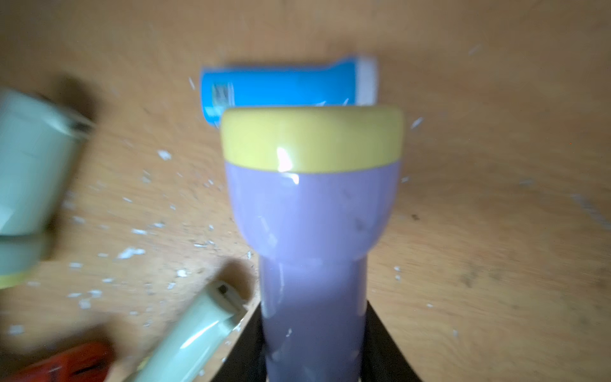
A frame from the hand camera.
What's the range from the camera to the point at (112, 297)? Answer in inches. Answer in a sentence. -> The z-distance from the camera to the point at (112, 297) is 7.0in.
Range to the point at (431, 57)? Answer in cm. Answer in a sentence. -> The point at (431, 57) is at a depth of 18.1cm.
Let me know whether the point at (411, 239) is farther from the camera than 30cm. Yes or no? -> no
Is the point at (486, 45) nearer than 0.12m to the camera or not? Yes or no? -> no
